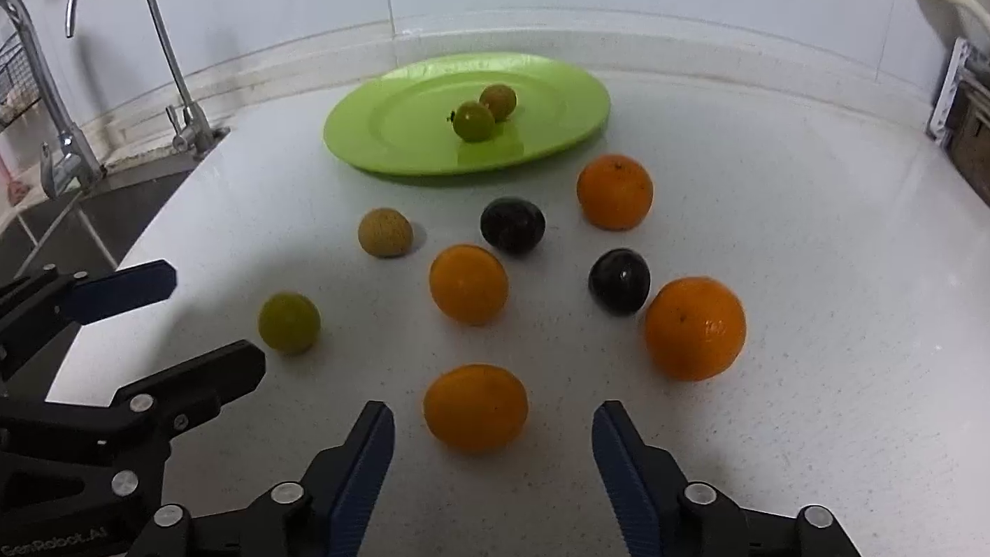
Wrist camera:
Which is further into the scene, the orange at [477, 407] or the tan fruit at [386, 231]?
The tan fruit.
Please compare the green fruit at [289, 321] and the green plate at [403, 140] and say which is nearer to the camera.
The green fruit.
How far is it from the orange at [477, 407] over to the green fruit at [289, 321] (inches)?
About 3.6 in.
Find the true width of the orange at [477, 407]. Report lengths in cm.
About 3.5 cm.
